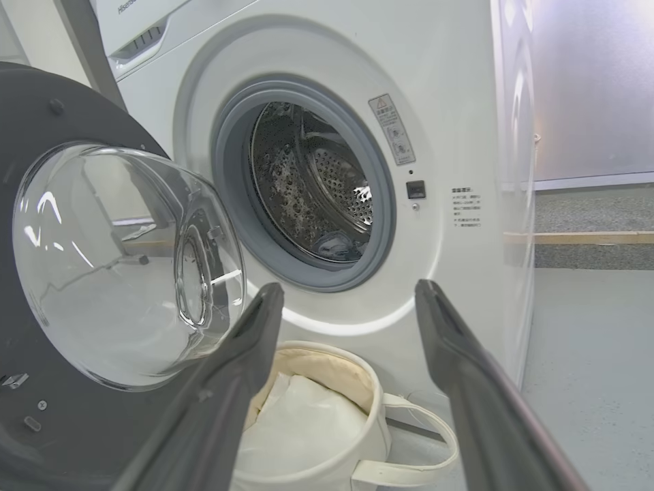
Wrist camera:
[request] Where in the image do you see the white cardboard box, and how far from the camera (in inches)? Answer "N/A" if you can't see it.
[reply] N/A
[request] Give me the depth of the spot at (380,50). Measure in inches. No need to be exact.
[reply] 14
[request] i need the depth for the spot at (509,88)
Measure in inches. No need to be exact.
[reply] 15
